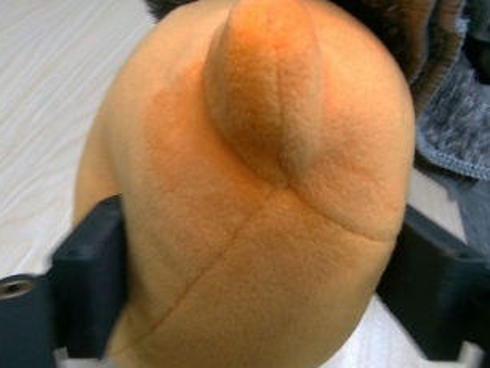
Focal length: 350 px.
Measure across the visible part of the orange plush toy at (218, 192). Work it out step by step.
Real size ≈ 8.1 cm
Endpoints: (77, 192), (405, 192)
Size in the image = 405 - 77 = 328 px
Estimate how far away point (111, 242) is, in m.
0.07
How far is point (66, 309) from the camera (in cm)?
6.7
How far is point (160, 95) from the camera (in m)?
0.07
